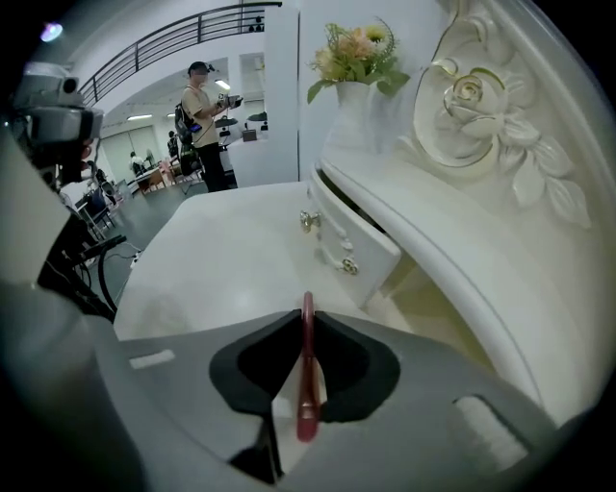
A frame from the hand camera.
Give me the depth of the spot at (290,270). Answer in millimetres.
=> 152
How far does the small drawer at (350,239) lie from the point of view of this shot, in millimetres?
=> 98
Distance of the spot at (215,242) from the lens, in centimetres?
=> 18.0
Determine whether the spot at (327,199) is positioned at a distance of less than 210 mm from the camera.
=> Yes
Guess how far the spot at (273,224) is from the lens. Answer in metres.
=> 0.209
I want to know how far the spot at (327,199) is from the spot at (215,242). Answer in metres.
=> 0.161
